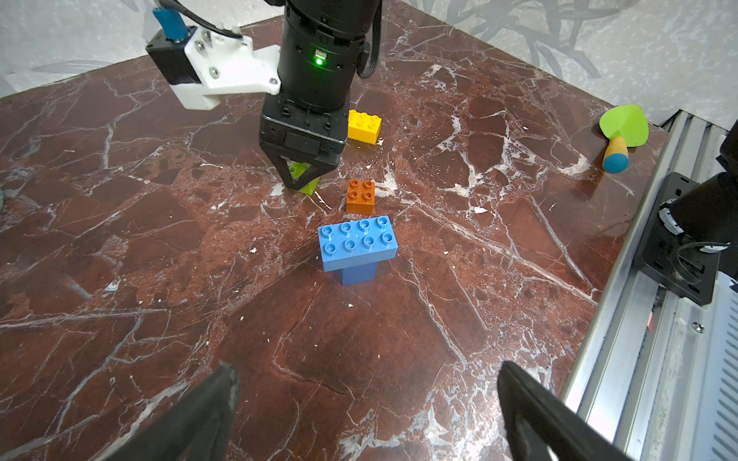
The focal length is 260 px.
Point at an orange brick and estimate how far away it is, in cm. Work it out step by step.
Pixel: (359, 194)
Endpoints: (346, 195), (374, 198)
Size in the image = sqrt((374 - 346)^2 + (198 - 195)^2) = 28 px
Actual size: about 3.1 cm
Depth = focal length * actual size / size in the image = 260 * 3.1 / 28 = 28.8 cm
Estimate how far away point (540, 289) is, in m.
0.27
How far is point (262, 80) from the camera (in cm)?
19.3
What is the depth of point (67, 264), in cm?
24.4
